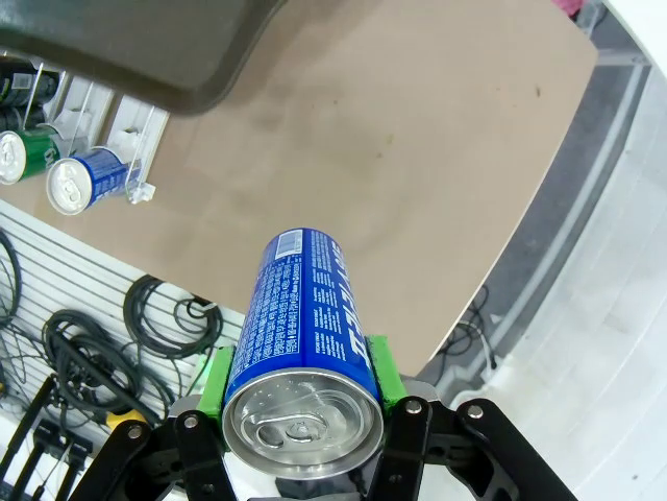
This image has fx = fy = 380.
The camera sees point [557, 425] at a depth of 1.236 meters.
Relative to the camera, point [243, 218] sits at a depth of 0.446 meters.
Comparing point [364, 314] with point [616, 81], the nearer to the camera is point [364, 314].
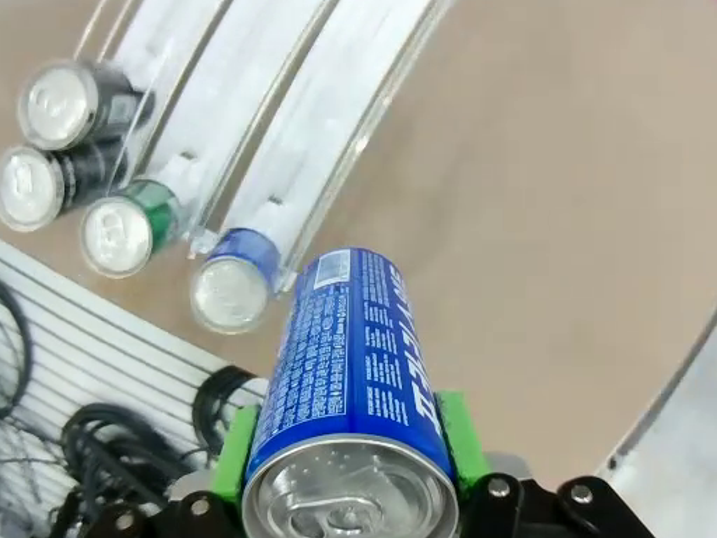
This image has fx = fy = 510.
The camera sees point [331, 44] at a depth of 0.392 meters.
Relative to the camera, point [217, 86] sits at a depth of 0.393 meters.
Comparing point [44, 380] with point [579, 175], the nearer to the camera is point [579, 175].
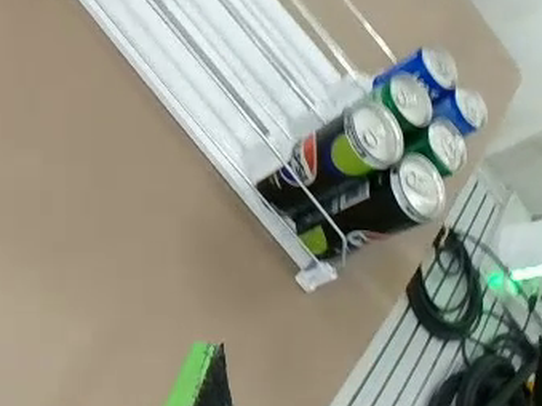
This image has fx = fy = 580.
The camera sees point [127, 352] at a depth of 0.420 meters.
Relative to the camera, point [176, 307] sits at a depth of 0.456 meters.
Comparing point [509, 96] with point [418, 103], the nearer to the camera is point [418, 103].
